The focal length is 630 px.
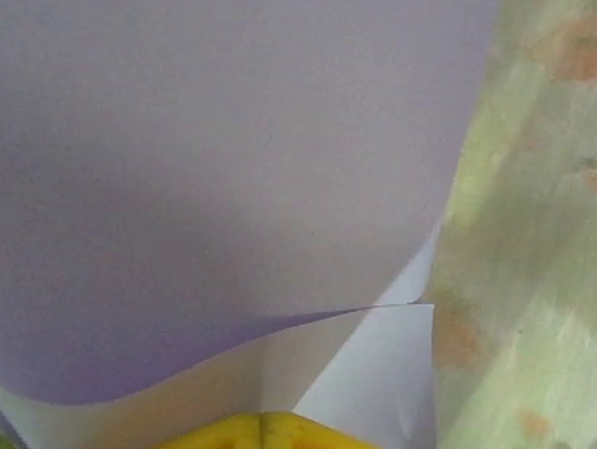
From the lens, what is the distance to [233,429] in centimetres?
8.4

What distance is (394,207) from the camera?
0.384 ft

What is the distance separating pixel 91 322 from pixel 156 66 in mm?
29

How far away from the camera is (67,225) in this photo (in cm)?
6.2

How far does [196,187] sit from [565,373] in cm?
24.7

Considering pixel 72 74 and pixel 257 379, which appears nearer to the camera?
pixel 72 74

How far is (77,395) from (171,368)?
1.4 cm

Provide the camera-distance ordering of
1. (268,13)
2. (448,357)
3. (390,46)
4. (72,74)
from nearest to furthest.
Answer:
(72,74)
(268,13)
(390,46)
(448,357)

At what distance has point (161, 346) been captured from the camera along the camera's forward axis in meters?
0.077

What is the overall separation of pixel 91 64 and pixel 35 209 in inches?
0.60

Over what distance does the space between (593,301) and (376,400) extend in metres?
0.199

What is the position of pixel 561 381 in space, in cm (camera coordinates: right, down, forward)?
(11.2, 6.7, 27.5)

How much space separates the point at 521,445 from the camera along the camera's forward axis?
0.244 metres

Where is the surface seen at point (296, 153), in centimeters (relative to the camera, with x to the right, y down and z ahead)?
(0.0, -1.0, 9.0)

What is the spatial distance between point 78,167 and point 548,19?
0.138 m

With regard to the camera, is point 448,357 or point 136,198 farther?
point 448,357

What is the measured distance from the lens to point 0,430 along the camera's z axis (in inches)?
2.44

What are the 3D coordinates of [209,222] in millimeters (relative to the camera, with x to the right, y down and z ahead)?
(-11, 0, 79)

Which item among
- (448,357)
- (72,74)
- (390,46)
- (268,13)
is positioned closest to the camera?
(72,74)

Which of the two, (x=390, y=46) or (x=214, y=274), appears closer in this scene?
(x=214, y=274)

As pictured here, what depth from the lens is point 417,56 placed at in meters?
0.112

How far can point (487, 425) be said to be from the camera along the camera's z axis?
0.201 metres

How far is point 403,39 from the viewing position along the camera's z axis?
0.106 m
